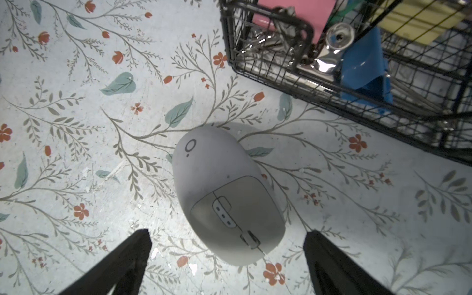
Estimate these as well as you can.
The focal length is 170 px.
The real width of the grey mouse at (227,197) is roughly 5.9 cm.
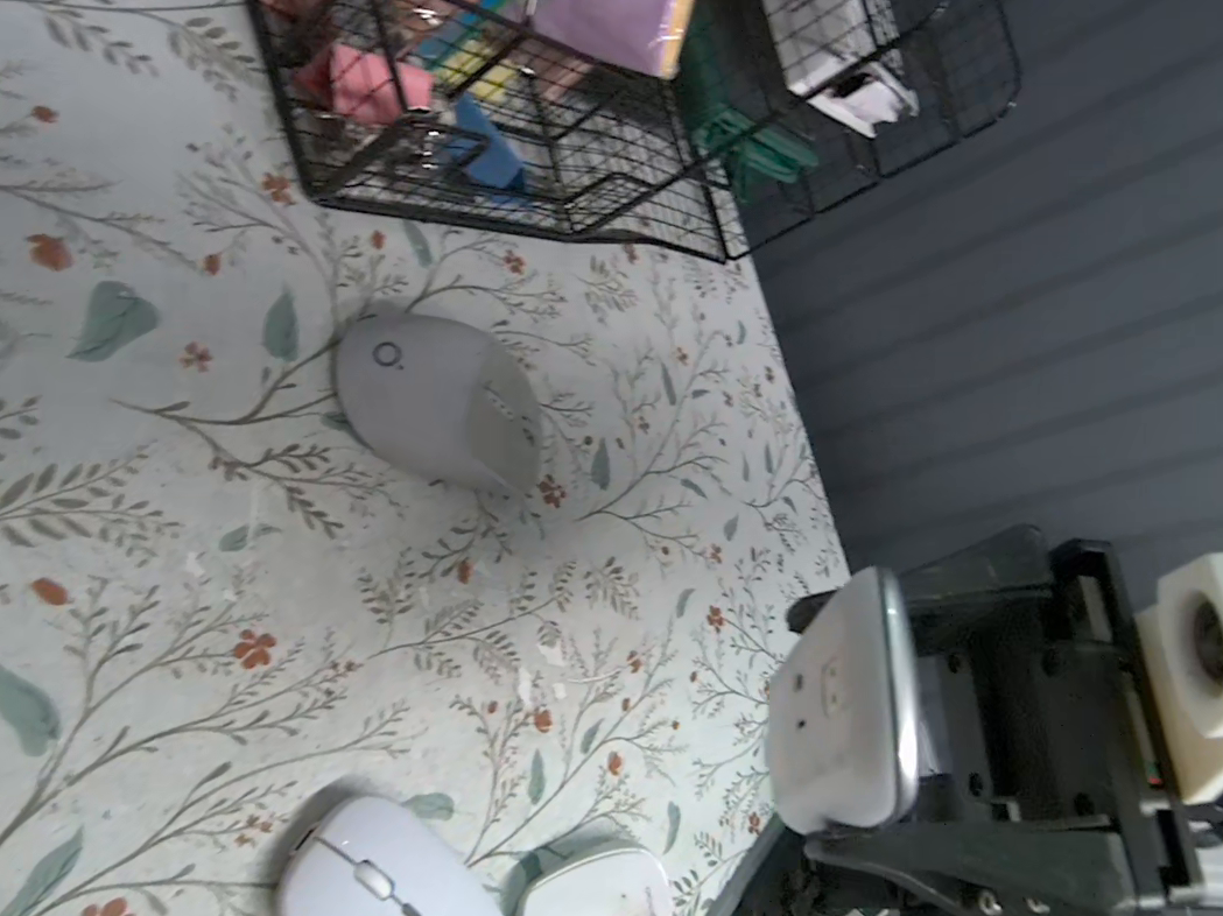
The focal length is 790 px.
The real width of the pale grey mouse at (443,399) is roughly 6.6 cm.
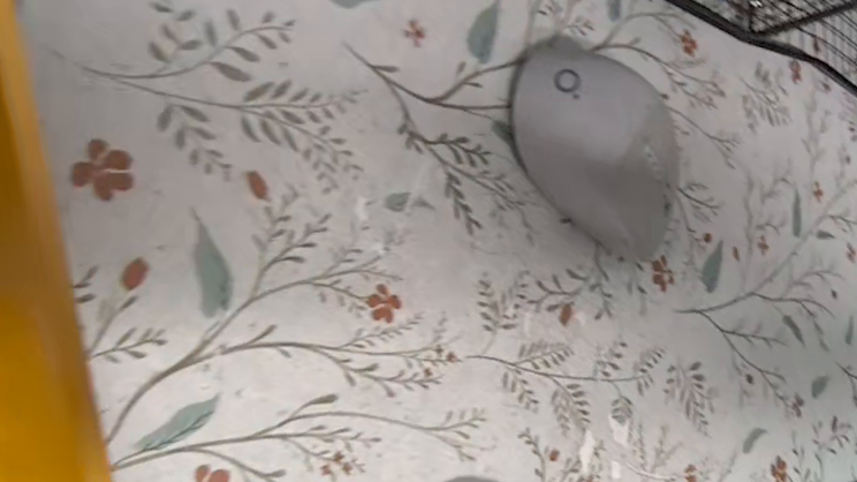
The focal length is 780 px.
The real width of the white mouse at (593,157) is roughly 8.9 cm.
